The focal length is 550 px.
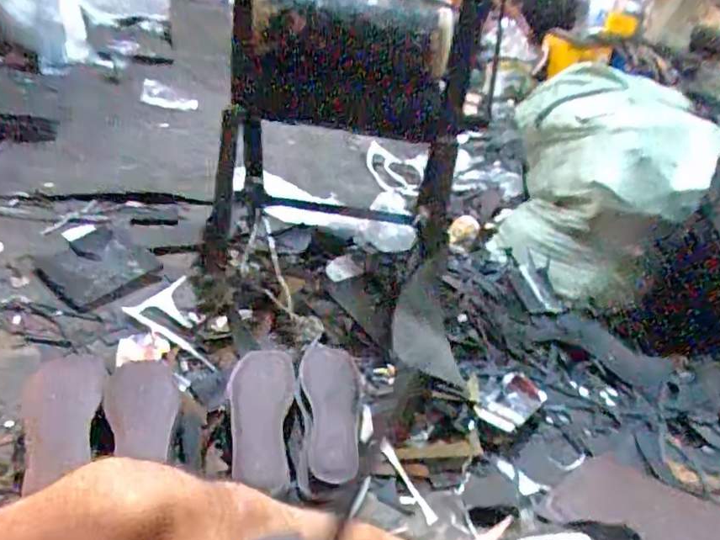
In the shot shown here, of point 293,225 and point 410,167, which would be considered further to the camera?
point 410,167

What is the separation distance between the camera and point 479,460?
76.2 centimetres

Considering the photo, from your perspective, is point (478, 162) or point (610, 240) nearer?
point (610, 240)

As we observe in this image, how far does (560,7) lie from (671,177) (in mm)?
1526

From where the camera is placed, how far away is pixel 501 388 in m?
0.859

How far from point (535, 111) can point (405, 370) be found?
87.7 centimetres

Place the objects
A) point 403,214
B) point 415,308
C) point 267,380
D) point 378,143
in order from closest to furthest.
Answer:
point 267,380 → point 415,308 → point 403,214 → point 378,143

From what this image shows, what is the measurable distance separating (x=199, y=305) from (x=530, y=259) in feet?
2.157

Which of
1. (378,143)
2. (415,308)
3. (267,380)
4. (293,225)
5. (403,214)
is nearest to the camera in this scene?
(267,380)

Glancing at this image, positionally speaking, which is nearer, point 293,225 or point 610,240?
point 610,240

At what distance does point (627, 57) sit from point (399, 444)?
6.994 feet

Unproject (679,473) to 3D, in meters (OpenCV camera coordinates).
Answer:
(0.443, 0.282, 0.753)

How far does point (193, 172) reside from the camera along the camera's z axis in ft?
3.889

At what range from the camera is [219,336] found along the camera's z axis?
942mm

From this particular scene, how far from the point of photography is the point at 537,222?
3.815 ft

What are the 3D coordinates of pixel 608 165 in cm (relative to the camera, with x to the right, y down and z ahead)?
(48.7, -20.5, 106.5)

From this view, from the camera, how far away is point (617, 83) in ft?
4.036

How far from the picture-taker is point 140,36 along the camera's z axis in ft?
6.296

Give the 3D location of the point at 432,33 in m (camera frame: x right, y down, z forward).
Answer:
(0.116, -0.376, 0.869)

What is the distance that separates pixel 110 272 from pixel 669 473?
3.301ft

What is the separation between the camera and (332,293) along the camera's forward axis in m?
1.059

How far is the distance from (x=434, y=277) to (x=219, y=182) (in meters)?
0.483

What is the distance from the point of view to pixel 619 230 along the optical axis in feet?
3.342
